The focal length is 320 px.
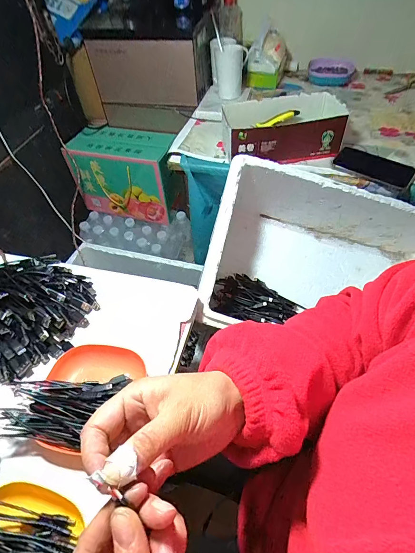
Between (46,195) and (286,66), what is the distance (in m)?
0.787

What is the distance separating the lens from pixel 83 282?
55.5cm

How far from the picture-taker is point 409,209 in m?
0.644

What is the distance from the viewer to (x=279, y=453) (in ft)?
0.832

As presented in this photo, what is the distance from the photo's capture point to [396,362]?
23.9 centimetres

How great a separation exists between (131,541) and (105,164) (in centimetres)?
94.5

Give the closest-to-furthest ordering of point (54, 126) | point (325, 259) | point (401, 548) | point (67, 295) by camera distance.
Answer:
point (401, 548) < point (67, 295) < point (325, 259) < point (54, 126)

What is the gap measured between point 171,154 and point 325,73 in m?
0.585

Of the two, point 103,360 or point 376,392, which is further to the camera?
point 103,360

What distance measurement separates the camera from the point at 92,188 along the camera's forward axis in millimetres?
1044

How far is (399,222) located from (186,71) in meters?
0.657

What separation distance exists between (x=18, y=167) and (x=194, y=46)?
0.537 metres

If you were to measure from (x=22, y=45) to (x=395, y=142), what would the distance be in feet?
3.036

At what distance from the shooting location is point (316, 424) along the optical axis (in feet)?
0.986

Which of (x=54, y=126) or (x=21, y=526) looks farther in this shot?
(x=54, y=126)

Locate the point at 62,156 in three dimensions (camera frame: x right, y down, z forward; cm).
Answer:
(-44.0, -36.3, 98.0)

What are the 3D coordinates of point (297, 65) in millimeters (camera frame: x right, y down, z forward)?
(281, -662, 1013)

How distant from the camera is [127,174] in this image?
95.6 cm

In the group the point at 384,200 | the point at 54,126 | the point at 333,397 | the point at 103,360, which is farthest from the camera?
the point at 54,126

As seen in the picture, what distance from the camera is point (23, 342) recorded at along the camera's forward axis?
480 mm

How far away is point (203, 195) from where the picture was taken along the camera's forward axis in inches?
32.61

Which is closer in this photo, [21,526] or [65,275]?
[21,526]

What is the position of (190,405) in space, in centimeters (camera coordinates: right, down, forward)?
(-1.2, 9.3, 23.2)
